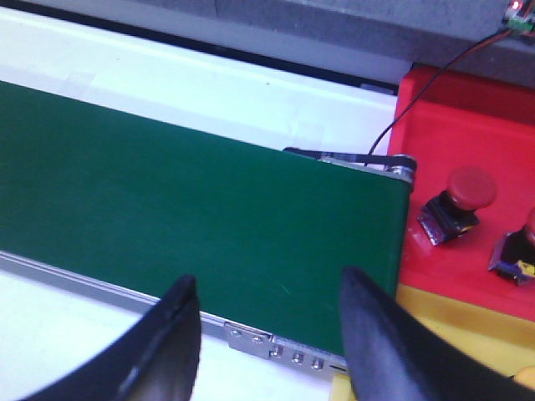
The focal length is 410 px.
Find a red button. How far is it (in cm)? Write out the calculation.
Position in the image: (471, 187)
Edges: (447, 188), (496, 188)
Size in the image = 496 - 447 = 49 px
Physical size ≈ 3.8 cm
Distance from the camera = focal length * physical size / size in the image = 410 * 3.8 / 49 = 31.8 cm
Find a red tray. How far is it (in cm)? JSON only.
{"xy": [471, 120], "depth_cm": 47.0}
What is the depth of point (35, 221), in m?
0.317
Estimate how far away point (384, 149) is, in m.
0.440
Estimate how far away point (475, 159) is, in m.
0.444
